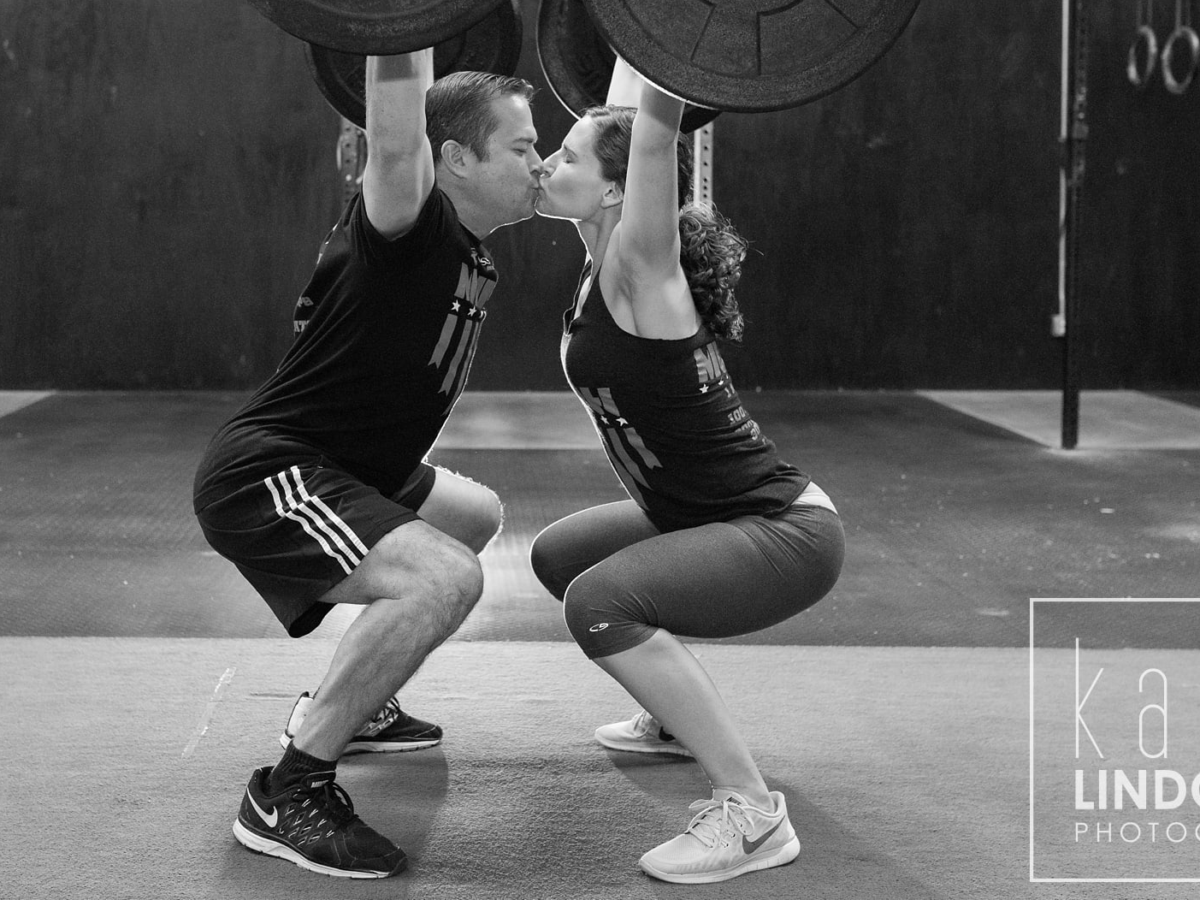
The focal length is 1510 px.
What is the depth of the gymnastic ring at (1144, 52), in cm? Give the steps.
Endpoints: (1148, 25), (1137, 87)
True span ≈ 27.6 cm
Span in pixels = √((1148 - 1137)² + (87 - 25)²) = 63 px
Distance from the camera = focal length · true span / span in pixels = 1510 · 27.6 / 63 = 661.5 cm
